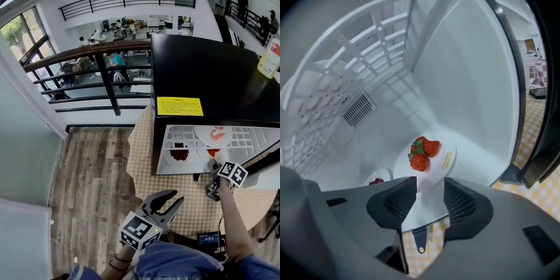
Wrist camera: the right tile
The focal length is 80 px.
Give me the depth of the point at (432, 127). Close to 21.1 cm.
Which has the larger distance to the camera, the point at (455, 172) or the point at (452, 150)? Farther: the point at (452, 150)
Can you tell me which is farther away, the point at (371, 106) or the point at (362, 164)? the point at (362, 164)
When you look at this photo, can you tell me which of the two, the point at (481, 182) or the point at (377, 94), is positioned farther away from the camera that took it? Looks like the point at (377, 94).
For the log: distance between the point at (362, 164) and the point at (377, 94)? 20.7 cm
